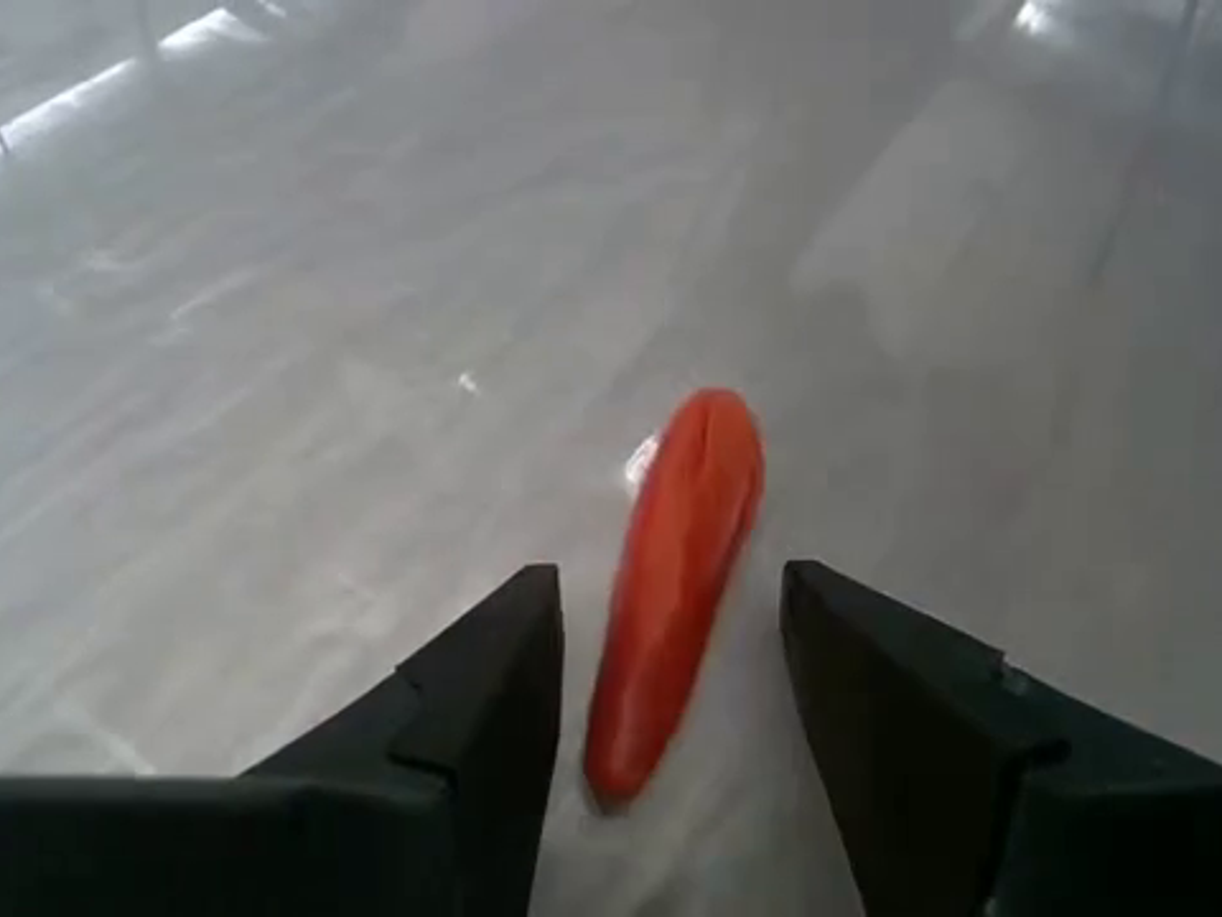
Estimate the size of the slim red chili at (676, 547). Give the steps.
True span: about 6.2 cm
Opposite edges: (593, 799), (729, 391)
Span in the image = sqrt((729 - 593)^2 + (799 - 391)^2) = 430 px
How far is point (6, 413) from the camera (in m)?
0.12
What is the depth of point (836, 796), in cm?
8.9
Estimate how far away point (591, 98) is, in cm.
16.3
